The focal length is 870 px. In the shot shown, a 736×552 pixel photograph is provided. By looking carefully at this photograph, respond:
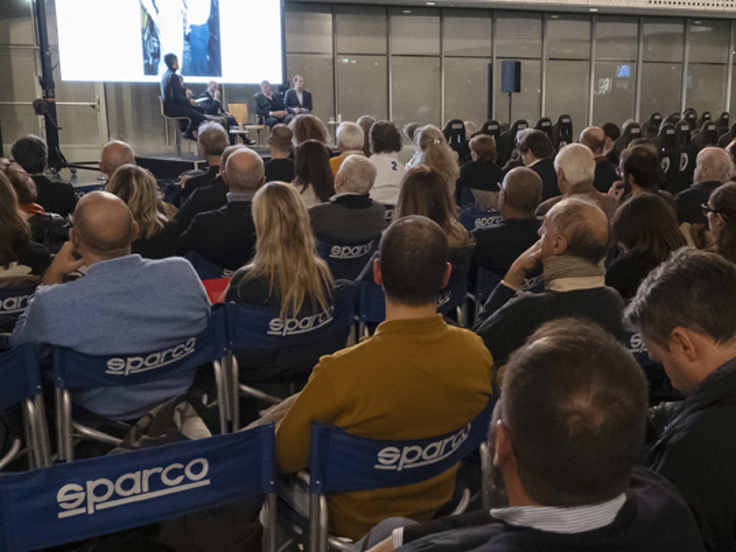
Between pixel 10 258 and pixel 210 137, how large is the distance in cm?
256

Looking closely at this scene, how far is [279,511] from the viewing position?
2.58m

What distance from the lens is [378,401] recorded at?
2193 mm

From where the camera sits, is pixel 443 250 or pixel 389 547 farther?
pixel 443 250

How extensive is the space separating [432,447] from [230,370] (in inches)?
54.9

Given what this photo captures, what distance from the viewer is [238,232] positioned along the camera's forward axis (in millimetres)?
4602

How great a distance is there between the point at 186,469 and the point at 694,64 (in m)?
19.4

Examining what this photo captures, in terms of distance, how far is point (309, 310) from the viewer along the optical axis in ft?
11.6

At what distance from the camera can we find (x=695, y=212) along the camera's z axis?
5577 mm

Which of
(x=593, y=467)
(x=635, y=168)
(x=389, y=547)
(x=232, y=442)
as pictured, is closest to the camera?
(x=593, y=467)

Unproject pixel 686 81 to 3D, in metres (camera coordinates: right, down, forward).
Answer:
(7.12, -4.33, 19.11)

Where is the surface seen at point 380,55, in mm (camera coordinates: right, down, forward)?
(306, -4397, 17934)

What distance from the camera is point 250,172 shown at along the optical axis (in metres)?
4.82

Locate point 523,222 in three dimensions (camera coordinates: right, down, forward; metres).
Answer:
(0.83, -0.28, 4.55)

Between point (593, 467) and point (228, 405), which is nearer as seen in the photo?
point (593, 467)

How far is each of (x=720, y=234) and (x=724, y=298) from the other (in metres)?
2.25

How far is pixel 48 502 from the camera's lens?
1902mm

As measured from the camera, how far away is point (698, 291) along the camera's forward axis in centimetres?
184

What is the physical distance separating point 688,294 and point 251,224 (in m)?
3.09

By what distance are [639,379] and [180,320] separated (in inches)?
84.2

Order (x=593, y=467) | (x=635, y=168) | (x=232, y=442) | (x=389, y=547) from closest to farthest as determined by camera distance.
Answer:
(x=593, y=467), (x=389, y=547), (x=232, y=442), (x=635, y=168)

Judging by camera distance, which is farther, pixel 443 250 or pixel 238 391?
pixel 238 391

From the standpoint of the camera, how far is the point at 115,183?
188 inches
